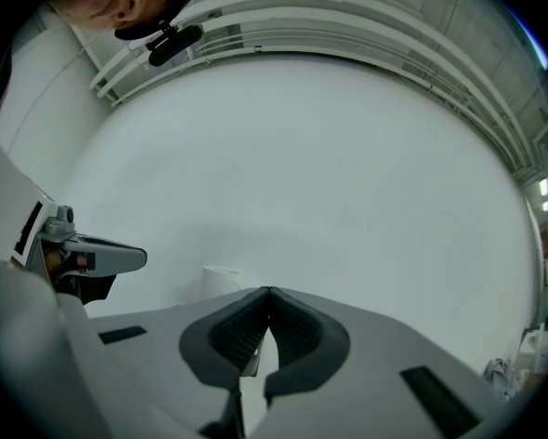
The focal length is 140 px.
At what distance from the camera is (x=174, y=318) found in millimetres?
56

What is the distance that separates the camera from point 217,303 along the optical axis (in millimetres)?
82

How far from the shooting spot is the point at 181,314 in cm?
6.1

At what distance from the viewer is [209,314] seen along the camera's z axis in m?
0.07
